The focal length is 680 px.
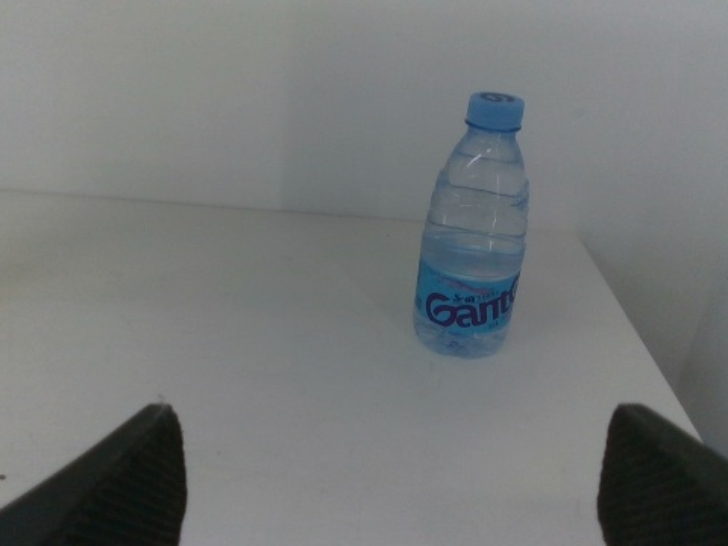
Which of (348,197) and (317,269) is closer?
(317,269)

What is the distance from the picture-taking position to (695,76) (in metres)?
0.571

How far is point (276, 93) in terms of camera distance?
1.895 feet

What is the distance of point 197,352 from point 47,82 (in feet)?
0.994

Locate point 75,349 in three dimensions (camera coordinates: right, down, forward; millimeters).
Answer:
(-176, 47, 416)

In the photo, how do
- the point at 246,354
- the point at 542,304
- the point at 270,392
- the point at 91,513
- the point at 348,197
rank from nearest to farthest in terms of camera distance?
the point at 91,513 < the point at 270,392 < the point at 246,354 < the point at 542,304 < the point at 348,197

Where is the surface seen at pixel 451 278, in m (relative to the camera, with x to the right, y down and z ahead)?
(0.053, 0.003, 0.419)

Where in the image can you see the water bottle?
[473, 228]

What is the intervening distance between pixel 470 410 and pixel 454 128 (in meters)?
0.282

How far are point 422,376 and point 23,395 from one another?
0.751ft

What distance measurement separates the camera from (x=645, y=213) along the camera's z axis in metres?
0.629

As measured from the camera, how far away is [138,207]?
619 mm

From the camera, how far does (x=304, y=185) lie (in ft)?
2.026

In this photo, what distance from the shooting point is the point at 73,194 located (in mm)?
622

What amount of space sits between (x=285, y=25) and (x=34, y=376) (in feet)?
1.082

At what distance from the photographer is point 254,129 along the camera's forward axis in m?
0.592

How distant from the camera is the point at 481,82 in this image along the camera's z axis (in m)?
0.574

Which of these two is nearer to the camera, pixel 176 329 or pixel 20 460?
pixel 20 460
